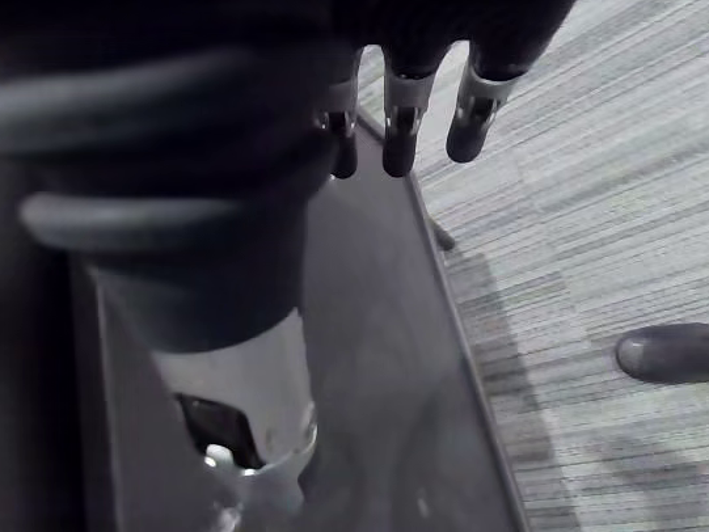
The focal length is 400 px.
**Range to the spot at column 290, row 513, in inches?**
about 5.7 inches

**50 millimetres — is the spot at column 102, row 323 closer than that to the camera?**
no

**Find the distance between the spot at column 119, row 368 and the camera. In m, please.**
about 0.101 metres

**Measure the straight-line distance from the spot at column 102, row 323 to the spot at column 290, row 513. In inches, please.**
about 3.9 inches

